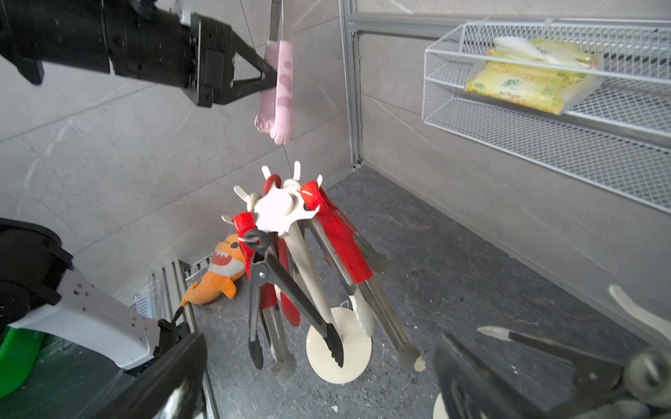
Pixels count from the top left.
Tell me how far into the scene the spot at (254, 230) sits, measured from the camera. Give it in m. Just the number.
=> 0.201
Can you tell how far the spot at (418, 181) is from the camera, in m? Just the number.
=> 0.739
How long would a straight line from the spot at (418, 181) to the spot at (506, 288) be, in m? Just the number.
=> 0.348
